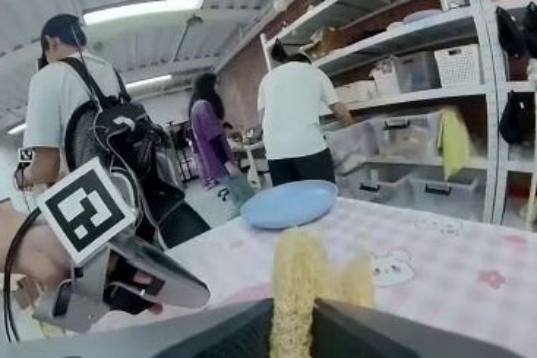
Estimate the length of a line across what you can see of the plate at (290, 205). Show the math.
Physical size ≈ 23.9 cm
Edge pixels: (242, 215), (336, 194)
Apparent size = √((336 − 242)² + (215 − 194)²) = 96 px
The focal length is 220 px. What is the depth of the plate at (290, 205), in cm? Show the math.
Depth = focal length × physical size ÷ apparent size = 220 × 23.9 ÷ 96 = 54.8 cm
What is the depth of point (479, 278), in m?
0.22
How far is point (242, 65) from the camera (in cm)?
367.2
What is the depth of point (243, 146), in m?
3.38
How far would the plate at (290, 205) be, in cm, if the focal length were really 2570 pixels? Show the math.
Depth = focal length × physical size ÷ apparent size = 2570 × 23.9 ÷ 96 = 639.8 cm
